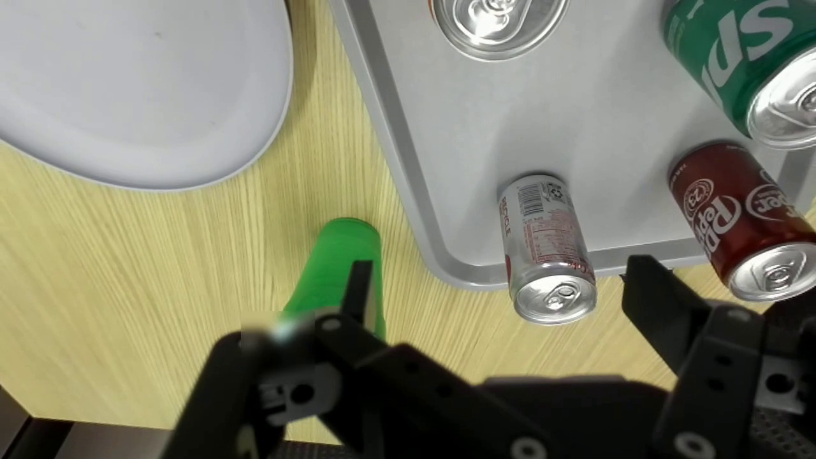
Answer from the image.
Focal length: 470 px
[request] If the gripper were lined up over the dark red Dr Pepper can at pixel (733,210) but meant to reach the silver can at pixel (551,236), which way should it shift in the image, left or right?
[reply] left
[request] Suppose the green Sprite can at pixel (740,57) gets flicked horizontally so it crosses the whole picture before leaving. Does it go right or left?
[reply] left
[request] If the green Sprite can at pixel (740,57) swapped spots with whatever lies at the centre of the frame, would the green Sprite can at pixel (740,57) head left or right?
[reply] left
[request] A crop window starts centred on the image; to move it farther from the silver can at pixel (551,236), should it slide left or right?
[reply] left
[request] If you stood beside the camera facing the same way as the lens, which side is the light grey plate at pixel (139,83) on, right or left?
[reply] left
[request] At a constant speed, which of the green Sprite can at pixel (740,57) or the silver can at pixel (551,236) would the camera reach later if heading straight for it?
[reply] the silver can
